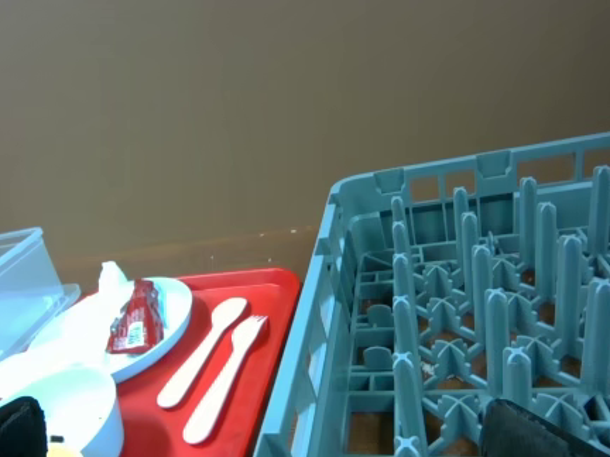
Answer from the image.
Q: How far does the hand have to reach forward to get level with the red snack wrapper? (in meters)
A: 0.305 metres
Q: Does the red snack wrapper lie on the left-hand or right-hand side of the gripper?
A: Left
